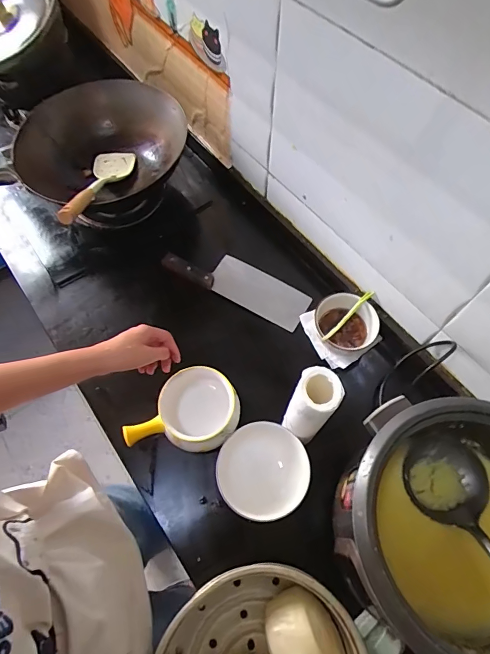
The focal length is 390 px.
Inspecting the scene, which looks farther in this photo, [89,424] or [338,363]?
[89,424]

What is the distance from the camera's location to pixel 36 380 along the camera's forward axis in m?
0.460

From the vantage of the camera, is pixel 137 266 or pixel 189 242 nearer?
pixel 137 266

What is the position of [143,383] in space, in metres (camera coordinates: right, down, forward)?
(-0.193, 0.108, 0.740)

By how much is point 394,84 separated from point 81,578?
676 mm

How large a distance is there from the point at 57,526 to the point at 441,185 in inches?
25.46

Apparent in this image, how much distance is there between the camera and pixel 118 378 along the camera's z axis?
0.733m

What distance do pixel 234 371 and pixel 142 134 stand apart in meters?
0.597

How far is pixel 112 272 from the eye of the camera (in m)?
0.846

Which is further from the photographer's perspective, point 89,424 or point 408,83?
point 89,424

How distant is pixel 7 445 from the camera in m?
1.434

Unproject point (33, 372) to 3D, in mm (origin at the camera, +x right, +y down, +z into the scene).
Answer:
(-250, 54, 458)

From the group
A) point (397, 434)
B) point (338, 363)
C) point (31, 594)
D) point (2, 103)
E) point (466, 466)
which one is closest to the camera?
point (31, 594)

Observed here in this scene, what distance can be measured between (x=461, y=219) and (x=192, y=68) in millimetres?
581

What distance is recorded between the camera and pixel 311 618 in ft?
1.499

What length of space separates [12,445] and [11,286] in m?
0.749

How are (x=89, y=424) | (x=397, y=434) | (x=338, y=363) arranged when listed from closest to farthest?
(x=397, y=434)
(x=338, y=363)
(x=89, y=424)

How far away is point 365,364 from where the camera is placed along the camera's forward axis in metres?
0.750

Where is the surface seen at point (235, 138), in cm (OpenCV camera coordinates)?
(-2.0, -39.6, 81.5)

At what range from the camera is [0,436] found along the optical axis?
4.756 feet

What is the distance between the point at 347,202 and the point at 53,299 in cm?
59.7

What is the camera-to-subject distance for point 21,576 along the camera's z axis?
307 millimetres

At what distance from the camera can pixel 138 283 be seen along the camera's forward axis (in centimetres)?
83.2
